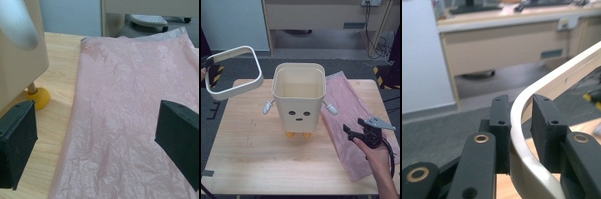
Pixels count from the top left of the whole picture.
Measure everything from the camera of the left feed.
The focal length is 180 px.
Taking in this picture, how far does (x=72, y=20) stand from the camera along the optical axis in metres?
1.629

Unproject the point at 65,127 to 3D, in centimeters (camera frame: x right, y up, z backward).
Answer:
(-5.1, -4.2, -26.6)

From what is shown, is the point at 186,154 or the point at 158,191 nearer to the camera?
the point at 186,154

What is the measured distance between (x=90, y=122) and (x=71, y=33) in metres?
1.626

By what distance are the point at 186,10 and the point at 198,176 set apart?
148.2 cm

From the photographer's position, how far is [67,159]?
224 millimetres

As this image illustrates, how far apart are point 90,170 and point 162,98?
0.553 feet

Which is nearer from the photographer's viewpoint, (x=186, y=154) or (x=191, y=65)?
(x=186, y=154)

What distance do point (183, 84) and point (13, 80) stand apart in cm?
27.6

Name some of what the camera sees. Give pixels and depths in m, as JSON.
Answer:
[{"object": "flat pink plastic bag", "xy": [137, 108], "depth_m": 0.291}]

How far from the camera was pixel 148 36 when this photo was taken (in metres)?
0.459

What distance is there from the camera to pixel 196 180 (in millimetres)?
76

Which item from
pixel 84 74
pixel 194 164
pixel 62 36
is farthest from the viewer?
pixel 62 36

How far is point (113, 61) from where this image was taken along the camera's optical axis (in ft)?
1.167

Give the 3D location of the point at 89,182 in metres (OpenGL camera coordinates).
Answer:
(-0.012, -0.094, -0.204)

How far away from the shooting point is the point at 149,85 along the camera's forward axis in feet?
1.076

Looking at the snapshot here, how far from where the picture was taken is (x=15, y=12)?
10.6 cm

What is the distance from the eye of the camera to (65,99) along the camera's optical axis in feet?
1.021
